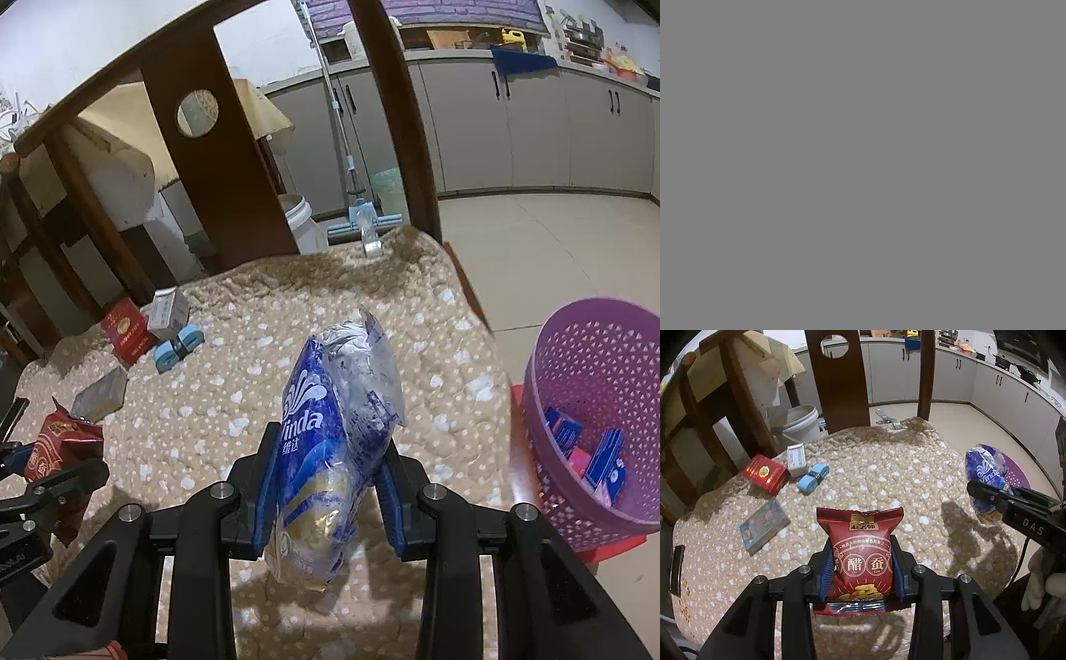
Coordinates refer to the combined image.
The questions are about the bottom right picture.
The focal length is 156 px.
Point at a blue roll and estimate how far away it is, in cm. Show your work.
Pixel: (813, 477)
Edges: (799, 492), (826, 465)
Apparent size = √((826 − 799)² + (492 − 465)²) = 38 px
Real size ≈ 6.5 cm
Depth = focal length × real size ÷ apparent size = 156 × 6.5 ÷ 38 = 26.7 cm
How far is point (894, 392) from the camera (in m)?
1.316
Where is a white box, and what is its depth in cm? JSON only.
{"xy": [797, 459], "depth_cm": 25.5}
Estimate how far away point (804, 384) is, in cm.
101.9
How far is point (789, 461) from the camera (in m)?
0.252
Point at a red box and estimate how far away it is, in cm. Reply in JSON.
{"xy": [767, 476], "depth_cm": 24.3}
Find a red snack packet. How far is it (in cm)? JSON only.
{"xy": [862, 553], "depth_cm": 8.7}
